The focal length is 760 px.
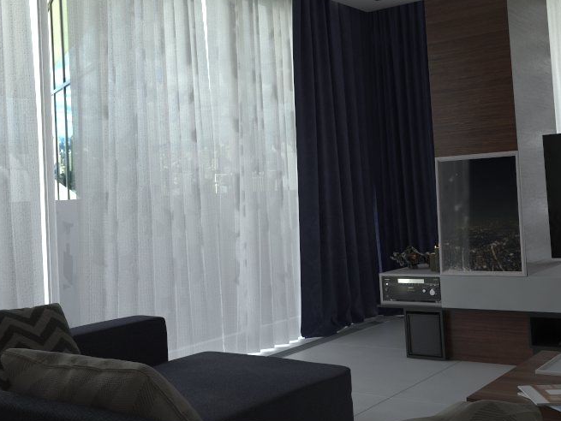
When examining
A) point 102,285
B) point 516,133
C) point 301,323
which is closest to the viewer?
point 102,285

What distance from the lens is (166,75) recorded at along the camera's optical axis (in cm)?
435

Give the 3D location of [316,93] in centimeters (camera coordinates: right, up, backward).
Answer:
(27, 89, -573)

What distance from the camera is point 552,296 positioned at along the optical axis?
4189mm

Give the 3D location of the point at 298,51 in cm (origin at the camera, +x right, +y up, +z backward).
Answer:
(13, 117, -553)

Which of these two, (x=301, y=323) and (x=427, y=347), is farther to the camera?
(x=301, y=323)

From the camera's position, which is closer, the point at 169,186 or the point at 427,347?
the point at 169,186

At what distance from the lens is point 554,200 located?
4354 mm

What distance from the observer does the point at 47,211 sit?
385 cm

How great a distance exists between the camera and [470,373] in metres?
4.25

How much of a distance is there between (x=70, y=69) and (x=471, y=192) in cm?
237

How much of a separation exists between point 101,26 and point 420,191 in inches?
125

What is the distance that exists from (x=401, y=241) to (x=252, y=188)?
5.70 feet

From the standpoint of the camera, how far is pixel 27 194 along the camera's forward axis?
3.66 metres

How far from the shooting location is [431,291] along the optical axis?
464cm

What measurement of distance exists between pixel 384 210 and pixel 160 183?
2544 millimetres

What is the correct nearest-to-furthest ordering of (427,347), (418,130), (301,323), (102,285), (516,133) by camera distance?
1. (102,285)
2. (516,133)
3. (427,347)
4. (301,323)
5. (418,130)

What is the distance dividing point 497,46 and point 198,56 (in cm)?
179

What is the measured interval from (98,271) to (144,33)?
1.38 metres

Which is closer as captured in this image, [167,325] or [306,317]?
[167,325]

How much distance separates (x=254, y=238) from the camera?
5.04m

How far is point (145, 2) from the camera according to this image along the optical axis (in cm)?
434

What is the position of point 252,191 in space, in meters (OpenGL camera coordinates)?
(-0.19, 0.13, -5.04)
